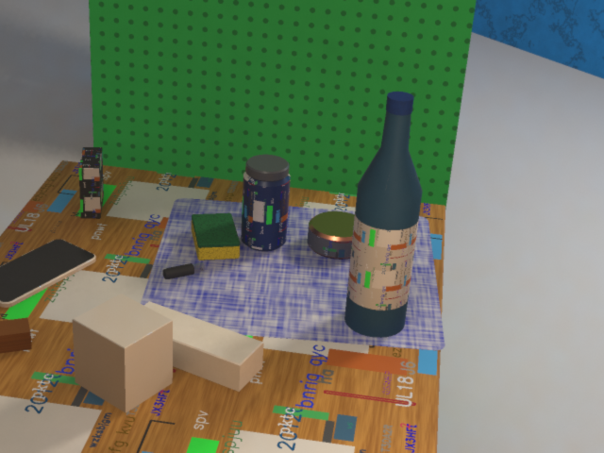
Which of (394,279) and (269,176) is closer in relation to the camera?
(394,279)

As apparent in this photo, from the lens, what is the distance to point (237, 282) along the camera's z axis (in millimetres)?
1381

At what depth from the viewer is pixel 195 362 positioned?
1188 millimetres

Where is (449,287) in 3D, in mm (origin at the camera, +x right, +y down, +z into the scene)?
(383, 158, 2728)

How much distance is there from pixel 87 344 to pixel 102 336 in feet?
0.109

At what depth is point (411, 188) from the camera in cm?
120.8

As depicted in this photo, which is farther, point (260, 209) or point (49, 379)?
point (260, 209)

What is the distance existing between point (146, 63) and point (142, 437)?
855 mm

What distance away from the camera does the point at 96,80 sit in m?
1.813

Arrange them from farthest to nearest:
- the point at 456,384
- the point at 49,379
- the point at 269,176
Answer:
1. the point at 456,384
2. the point at 269,176
3. the point at 49,379

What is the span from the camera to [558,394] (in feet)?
7.711

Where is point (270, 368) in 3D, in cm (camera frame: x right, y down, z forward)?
(-3.7, 16.5, 121.9)

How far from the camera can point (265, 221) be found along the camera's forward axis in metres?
1.429

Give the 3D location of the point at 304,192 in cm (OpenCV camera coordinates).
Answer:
(0.4, -5.3, 163.0)

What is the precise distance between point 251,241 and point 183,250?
0.311ft

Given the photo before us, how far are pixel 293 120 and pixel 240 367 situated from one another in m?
0.724

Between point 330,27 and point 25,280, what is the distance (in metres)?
0.676

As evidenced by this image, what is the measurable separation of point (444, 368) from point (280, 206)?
1.104 metres

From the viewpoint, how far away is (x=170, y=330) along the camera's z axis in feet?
3.754

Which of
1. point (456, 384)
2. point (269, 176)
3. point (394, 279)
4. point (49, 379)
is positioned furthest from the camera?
point (456, 384)

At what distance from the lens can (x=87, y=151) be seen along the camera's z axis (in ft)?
4.988

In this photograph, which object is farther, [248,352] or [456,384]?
[456,384]

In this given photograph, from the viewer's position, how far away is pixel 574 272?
2.840 metres
